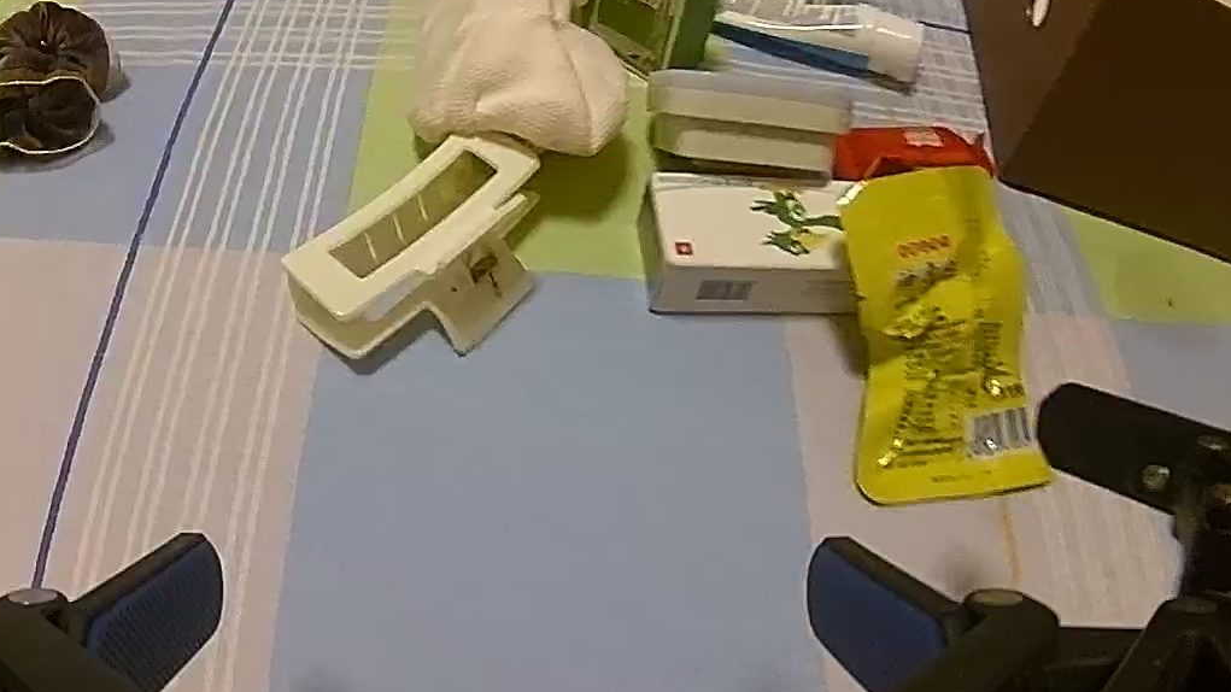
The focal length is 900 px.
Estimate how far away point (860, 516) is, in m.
0.255
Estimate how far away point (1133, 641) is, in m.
0.077
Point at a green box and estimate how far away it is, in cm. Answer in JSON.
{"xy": [650, 7], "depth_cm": 32.9}
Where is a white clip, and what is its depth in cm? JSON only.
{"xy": [429, 241], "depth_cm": 26.3}
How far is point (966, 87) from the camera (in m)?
0.376
